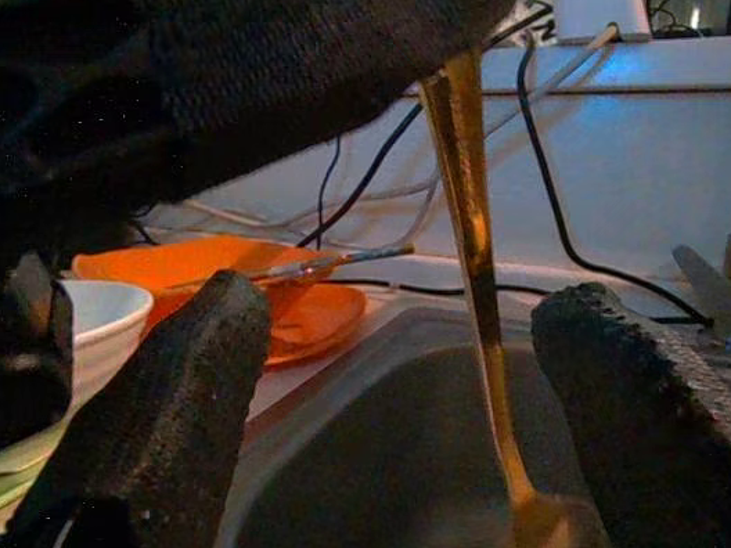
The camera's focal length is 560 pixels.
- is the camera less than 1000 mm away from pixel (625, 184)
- Yes.
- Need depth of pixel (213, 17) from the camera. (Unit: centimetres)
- 5 cm.
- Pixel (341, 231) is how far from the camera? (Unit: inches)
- 23 in.
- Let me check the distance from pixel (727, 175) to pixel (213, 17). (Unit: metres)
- 0.49 m.
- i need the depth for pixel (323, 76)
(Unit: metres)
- 0.06 m.
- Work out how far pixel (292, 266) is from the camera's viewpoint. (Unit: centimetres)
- 42 cm.
